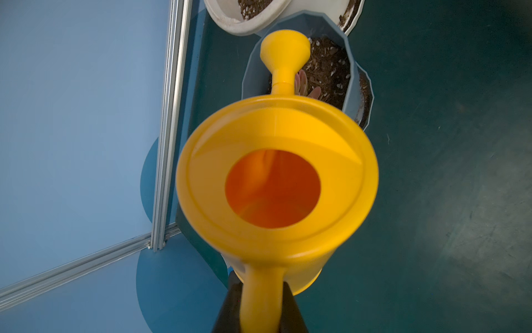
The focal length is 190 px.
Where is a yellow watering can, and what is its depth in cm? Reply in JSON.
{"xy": [259, 129], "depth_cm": 8.8}
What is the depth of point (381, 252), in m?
0.302
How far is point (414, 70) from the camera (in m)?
0.237
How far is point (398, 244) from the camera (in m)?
0.285
